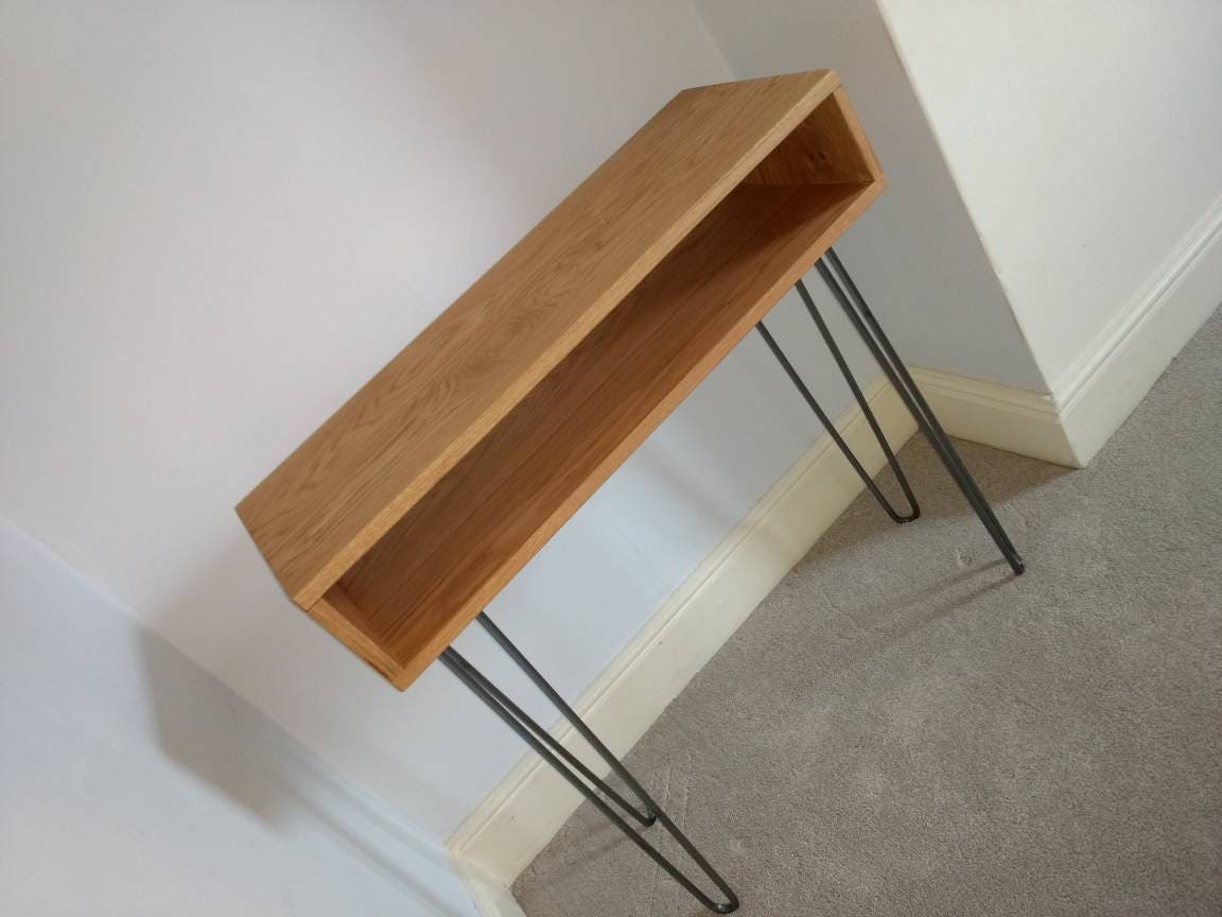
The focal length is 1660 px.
est. length of the baseboard trim located at <677, 644>	124 centimetres.
the baseboard trim located at <677, 644> depth value	325 centimetres.
